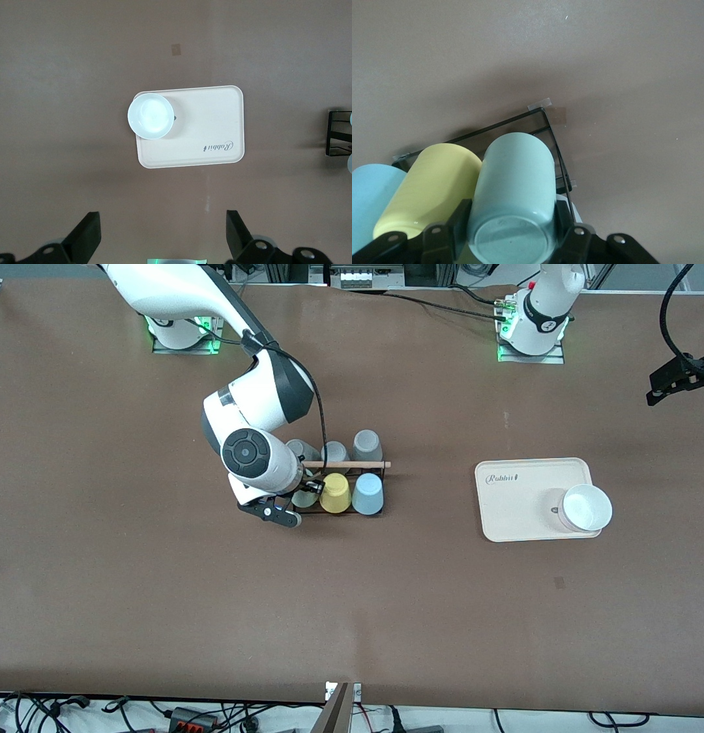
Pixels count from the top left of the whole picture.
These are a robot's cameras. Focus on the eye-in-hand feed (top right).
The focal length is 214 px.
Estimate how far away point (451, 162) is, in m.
0.182
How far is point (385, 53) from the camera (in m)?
0.251
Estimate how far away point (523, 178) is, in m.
0.140
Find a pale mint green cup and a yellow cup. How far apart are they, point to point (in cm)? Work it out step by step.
Pale mint green cup: at (514, 186), depth: about 13.1 cm
Yellow cup: at (435, 185), depth: about 16.0 cm
Gap across the image: about 6.2 cm
Depth gap = 16.0 - 13.1 = 2.9 cm
Total distance = sqrt(gap across the image^2 + depth gap^2) = sqrt(6.2^2 + 2.9^2) = 6.8 cm
